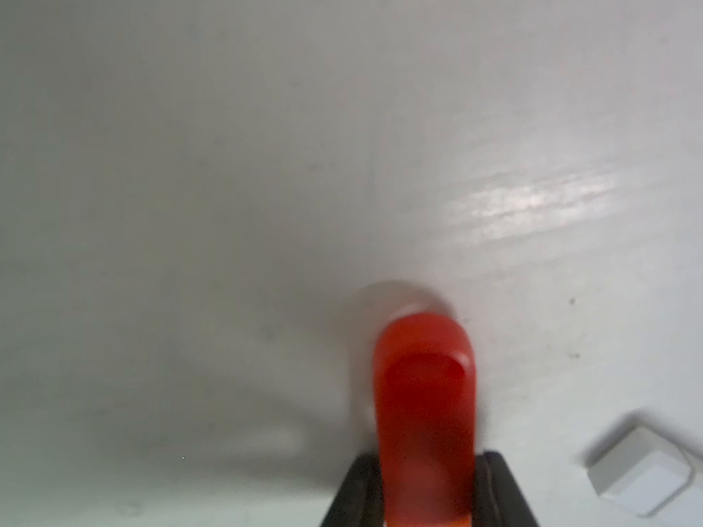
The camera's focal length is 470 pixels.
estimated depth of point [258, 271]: 7 cm
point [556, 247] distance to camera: 7 cm
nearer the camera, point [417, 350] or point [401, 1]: point [401, 1]
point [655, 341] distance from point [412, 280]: 5 cm
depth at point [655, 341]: 8 cm
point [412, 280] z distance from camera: 7 cm
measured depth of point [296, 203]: 6 cm
